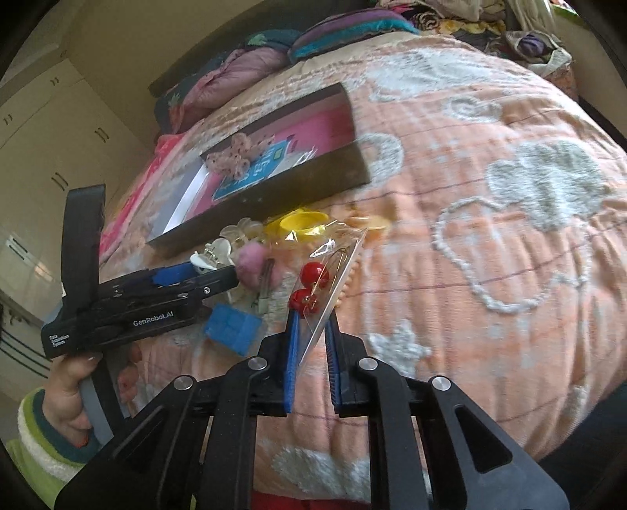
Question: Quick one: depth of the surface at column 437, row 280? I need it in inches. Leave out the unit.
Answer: 5.1

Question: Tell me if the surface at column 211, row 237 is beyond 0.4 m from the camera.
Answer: No.

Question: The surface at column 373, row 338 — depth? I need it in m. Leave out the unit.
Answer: 0.133

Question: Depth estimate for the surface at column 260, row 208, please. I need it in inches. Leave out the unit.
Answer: 8.8

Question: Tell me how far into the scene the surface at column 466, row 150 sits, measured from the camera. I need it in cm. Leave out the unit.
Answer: 16.5

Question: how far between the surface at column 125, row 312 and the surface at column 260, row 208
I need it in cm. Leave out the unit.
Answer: 15.3

